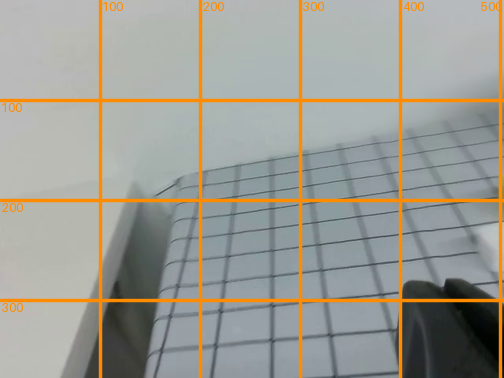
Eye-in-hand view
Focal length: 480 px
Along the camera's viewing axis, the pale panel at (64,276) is 525 millimetres out.
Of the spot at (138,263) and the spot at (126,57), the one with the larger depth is the spot at (138,263).
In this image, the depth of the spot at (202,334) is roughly 420 millimetres.
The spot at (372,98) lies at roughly 658 millimetres from the camera.
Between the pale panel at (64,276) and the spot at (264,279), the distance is 225 millimetres.
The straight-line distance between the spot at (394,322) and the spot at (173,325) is 193 millimetres.
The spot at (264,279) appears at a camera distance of 466 millimetres.
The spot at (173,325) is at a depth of 436 millimetres.
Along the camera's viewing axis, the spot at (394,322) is 391 millimetres out.
